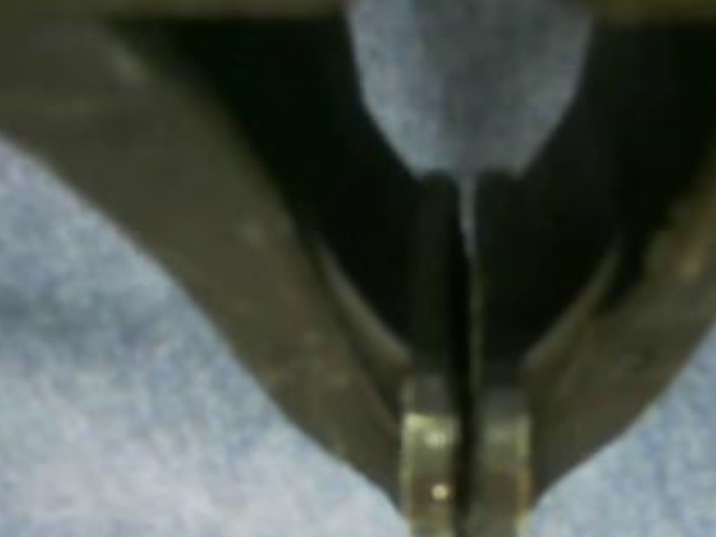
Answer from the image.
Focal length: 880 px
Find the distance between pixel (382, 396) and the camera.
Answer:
Roughly 85 millimeters.
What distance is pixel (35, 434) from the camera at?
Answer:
Roughly 176 millimeters.
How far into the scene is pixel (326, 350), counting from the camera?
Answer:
Roughly 80 millimeters.
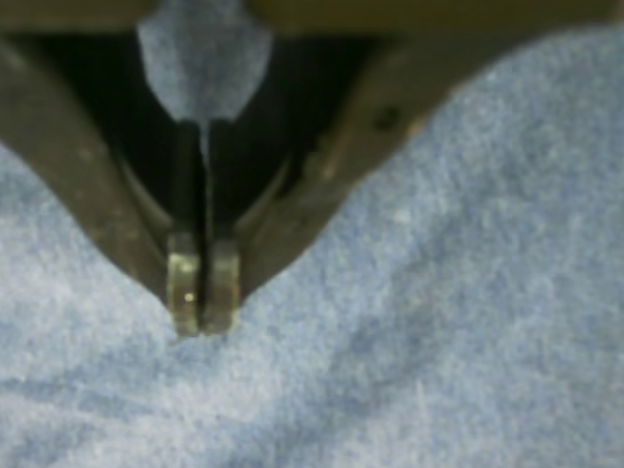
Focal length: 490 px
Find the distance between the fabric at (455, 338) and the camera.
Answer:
Roughly 156 millimeters.
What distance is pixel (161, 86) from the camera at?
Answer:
Roughly 145 millimeters.
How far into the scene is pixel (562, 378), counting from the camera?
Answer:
Roughly 158 millimeters.
